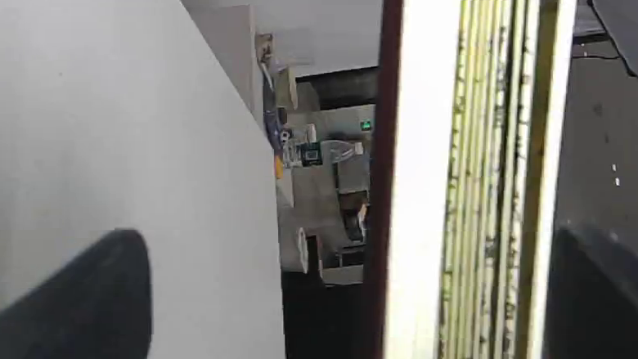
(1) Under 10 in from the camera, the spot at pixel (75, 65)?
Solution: No.
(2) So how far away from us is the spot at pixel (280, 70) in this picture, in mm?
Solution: Roughly 1973 mm.
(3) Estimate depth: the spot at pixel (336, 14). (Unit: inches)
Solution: Roughly 86.8 in.
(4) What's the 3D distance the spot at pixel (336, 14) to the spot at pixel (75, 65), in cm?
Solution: Roughly 191.6 cm.
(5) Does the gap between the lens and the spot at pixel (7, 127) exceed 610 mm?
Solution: No.
